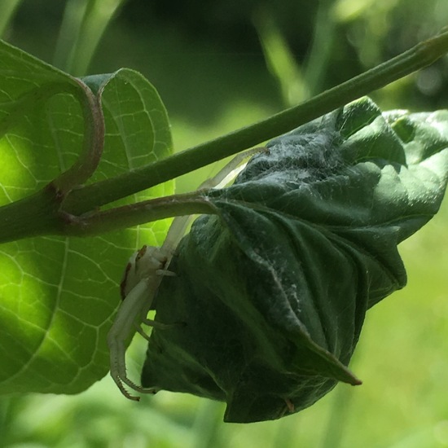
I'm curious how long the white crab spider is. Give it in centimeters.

2.5

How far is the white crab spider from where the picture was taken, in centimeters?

10.0

